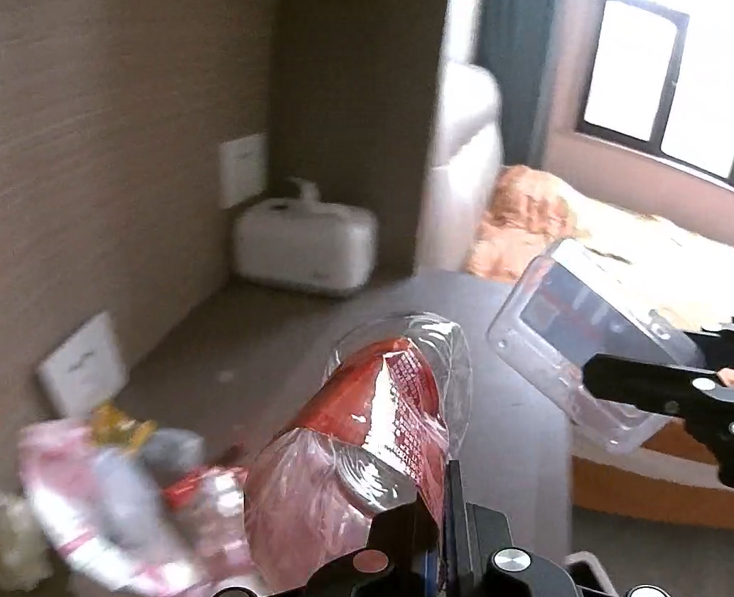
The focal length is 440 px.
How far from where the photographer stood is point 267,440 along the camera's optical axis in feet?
1.13

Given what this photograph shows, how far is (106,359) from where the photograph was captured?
1.202ft

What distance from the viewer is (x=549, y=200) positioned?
5.621 ft

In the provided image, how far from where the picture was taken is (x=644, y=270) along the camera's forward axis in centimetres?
137.8

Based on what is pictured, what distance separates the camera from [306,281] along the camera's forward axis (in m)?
0.54

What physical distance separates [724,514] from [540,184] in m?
1.53

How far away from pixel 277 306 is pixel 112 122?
11.50 inches

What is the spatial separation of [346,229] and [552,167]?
2.22 m

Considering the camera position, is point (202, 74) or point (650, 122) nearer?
point (202, 74)

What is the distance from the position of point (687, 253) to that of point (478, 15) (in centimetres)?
157.1

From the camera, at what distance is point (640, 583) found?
0.85 metres

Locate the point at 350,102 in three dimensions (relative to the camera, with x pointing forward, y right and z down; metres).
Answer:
(0.525, -0.028, -0.252)

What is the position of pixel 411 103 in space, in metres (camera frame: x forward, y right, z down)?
(0.503, 0.046, -0.243)

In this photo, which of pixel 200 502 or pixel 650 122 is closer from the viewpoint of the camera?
pixel 200 502

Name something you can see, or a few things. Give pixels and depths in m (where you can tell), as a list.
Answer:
- crushed clear plastic bottle (390,409)
- desk (262,352): 0.447 m

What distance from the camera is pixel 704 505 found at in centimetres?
80.8

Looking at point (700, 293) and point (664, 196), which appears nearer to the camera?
point (700, 293)

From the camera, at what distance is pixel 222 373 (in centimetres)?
41.6
